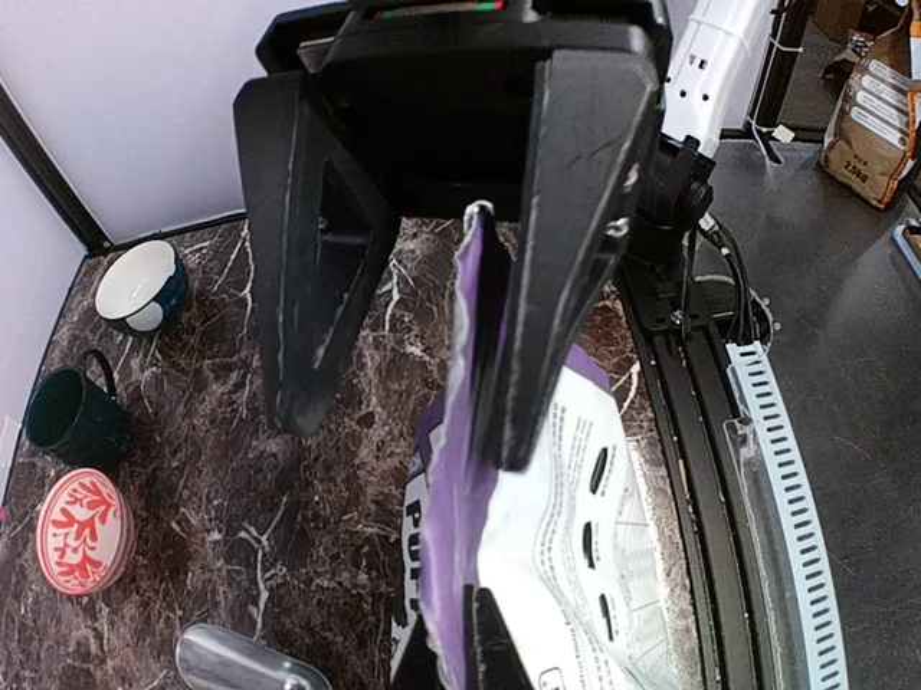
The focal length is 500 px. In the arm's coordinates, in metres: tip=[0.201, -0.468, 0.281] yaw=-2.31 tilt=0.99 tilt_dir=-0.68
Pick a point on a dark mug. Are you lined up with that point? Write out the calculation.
Dark mug: at (78, 423)
Where the gripper would land if lowered vertically: (495, 623)
Offset right in the picture ≈ -0.354 m
Offset up in the picture ≈ 0.131 m
Picture right, in the arm's axes = (cos(yaw), sin(yaw)) = (cos(-2.31), sin(-2.31)) = (-0.674, -0.739)
Picture up, in the arm's axes = (-sin(yaw), cos(yaw)) = (0.739, -0.674)
Move = offset right * picture right + offset up * picture up = -0.354 * (-0.674, -0.739) + 0.131 * (0.739, -0.674) = (0.335, 0.173) m
New position = tip + move = (0.201, -0.468) + (0.335, 0.173) = (0.536, -0.295) m
Length of the move = sqrt(0.335^2 + 0.173^2) = 0.377 m
Lined up (within 0.02 m)? 0.377 >= 0.02, so no
